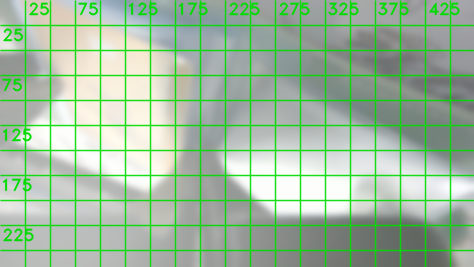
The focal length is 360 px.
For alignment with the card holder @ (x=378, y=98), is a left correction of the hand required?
No.
